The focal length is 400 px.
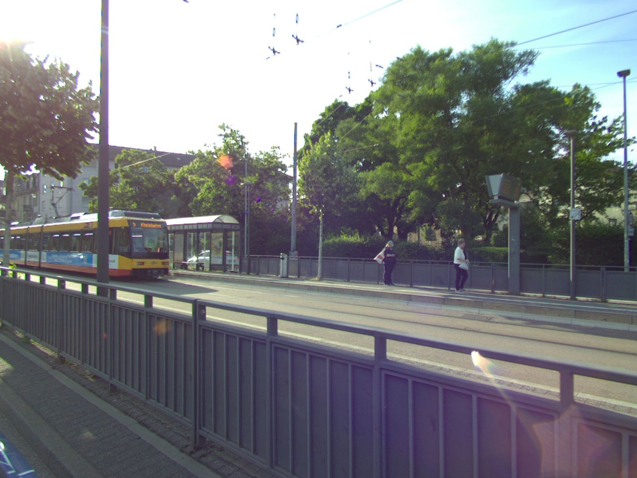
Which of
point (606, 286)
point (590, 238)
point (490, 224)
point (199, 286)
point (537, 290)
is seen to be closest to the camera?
point (606, 286)

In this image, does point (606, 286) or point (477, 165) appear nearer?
point (606, 286)

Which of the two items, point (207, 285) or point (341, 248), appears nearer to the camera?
point (207, 285)

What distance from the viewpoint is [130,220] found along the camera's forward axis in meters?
18.1

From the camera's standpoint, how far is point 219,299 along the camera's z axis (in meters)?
12.5

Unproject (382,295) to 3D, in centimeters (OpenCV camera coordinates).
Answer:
(192, 166, 1217)

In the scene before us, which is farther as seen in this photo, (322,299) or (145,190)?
(145,190)

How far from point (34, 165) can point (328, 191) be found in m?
9.99

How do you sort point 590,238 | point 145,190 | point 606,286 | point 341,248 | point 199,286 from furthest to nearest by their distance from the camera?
1. point 145,190
2. point 341,248
3. point 590,238
4. point 199,286
5. point 606,286

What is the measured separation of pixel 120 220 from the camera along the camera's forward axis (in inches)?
721

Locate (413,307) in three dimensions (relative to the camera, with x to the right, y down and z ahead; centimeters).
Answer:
(262, 184, 1120)

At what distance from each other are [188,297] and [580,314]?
10.7m

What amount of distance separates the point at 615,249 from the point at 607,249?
13.9 inches

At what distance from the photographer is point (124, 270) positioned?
17.9m

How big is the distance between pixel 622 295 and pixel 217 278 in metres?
14.3

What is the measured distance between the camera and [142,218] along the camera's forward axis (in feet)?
61.0

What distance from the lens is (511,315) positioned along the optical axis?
968 centimetres

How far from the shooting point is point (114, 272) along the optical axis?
18.4 m

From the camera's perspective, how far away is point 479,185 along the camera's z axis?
73.1 ft

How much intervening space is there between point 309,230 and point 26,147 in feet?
89.9

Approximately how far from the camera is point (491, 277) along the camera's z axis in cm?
1282

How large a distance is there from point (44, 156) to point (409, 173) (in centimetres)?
1989

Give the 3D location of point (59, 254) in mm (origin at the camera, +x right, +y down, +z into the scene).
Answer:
(-15117, 898, 23194)
